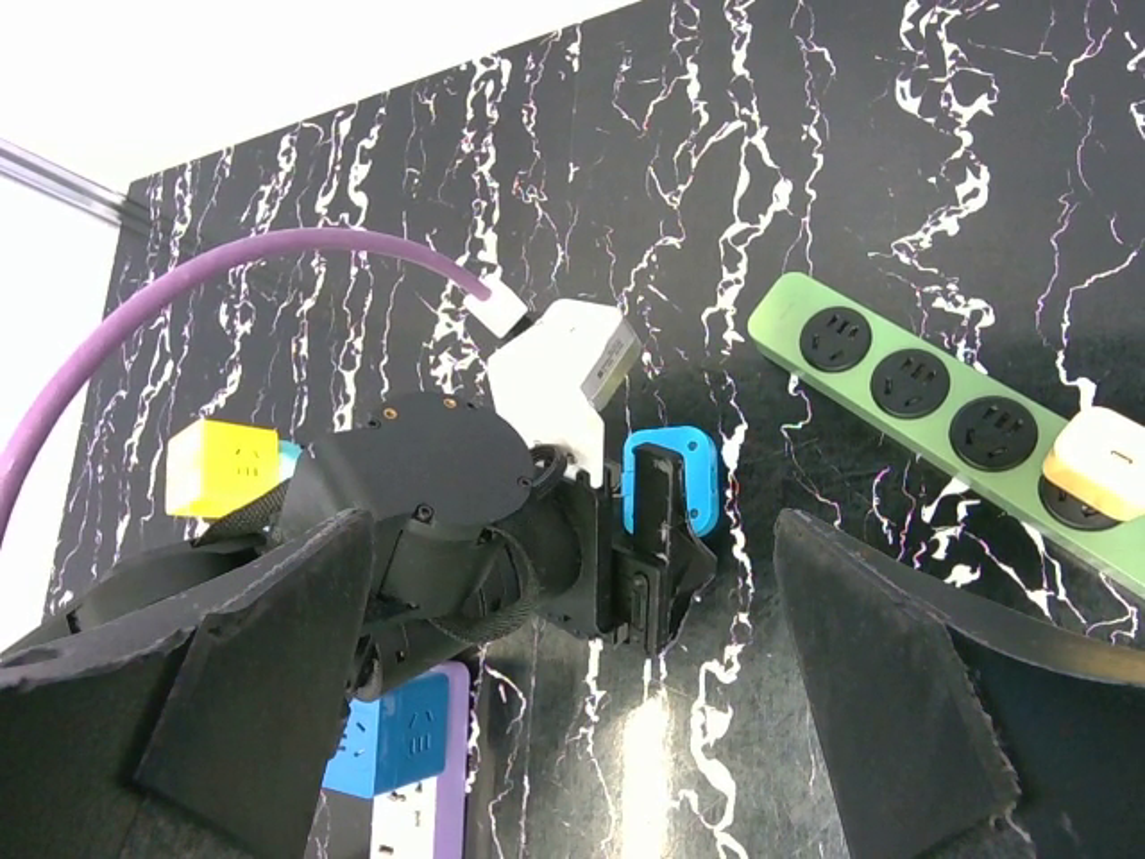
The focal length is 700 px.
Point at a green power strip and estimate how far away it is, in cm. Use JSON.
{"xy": [797, 296], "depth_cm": 39.0}
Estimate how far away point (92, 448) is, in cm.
73.5
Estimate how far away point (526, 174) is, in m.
0.537
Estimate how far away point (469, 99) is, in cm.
58.2
